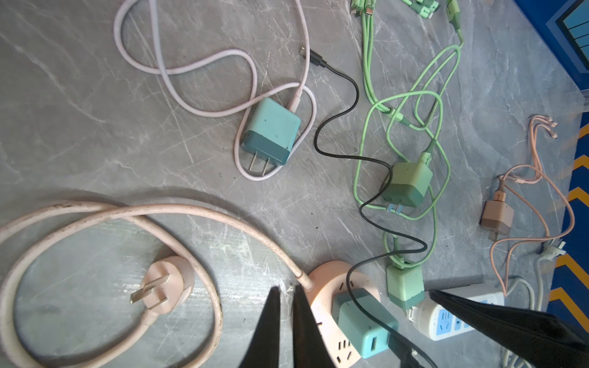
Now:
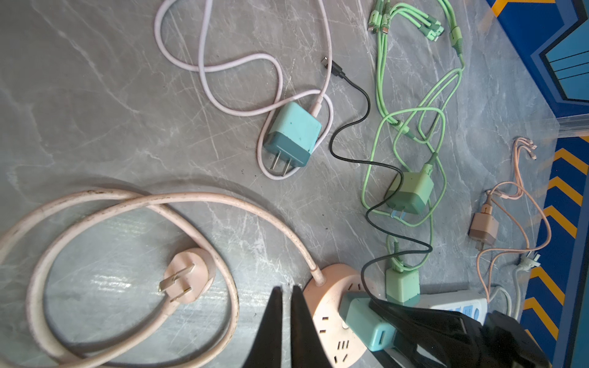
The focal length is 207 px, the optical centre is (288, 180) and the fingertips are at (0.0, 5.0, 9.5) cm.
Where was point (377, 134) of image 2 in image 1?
[365, 125]
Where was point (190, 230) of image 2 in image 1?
[167, 238]
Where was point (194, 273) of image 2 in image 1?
[169, 282]
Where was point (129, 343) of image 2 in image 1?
[110, 355]
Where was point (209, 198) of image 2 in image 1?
[175, 210]
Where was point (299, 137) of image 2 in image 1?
[275, 135]
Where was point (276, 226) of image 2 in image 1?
[252, 235]
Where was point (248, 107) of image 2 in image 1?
[221, 107]
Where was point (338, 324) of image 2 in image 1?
[334, 327]
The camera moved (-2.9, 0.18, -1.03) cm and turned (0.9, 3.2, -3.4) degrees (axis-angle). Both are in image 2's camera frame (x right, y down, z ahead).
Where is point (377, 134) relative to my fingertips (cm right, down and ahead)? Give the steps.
Match in image 1: (365, 125)
Lens distortion: small
With the camera's turn undone = (365, 125) rotated by (-0.9, -3.2, 3.4) degrees = (355, 134)
Disparity in x = 355 - 377 = -22 px
Pixels from centre = 355 - 288 = 67 px
Depth = (focal length · move right - pixels from centre · move ahead) / disparity = (207 · (-2.9) - 67 · (-1.03)) / (-22) = (-600.3 - (-69.01)) / (-22) = -531.29 / (-22) = 24.1 cm
Right of the camera ≈ 10.4 cm
Down from the camera ≈ -5.0 cm
Offset = (right, down, depth) - fingertips = (10.4, -5.0, 24.1) - (0.0, 5.0, 9.5) = (10.4, -10.0, 14.6) cm
Would the fingertips close on that exact spot? no
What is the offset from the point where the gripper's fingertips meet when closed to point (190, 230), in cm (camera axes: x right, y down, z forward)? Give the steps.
Match in image 1: (167, 238)
Lens distortion: small
With the camera's turn undone = (167, 238) rotated by (-0.9, -3.2, 3.4) degrees = (147, 236)
Disparity in x = 147 - 190 = -43 px
Pixels from centre = 147 - 288 = -141 px
Depth = (focal length · move right - pixels from centre · move ahead) / disparity = (207 · (-2.9) - (-141) · (-1.03)) / (-43) = (-600.3 - 145.23) / (-43) = -745.53 / (-43) = 17.3 cm
Right of the camera ≈ -8.2 cm
Down from the camera ≈ 3.9 cm
Offset = (right, down, depth) - fingertips = (-8.2, 3.9, 17.3) - (0.0, 5.0, 9.5) = (-8.2, -1.1, 7.8) cm
Would the fingertips close on that exact spot? no
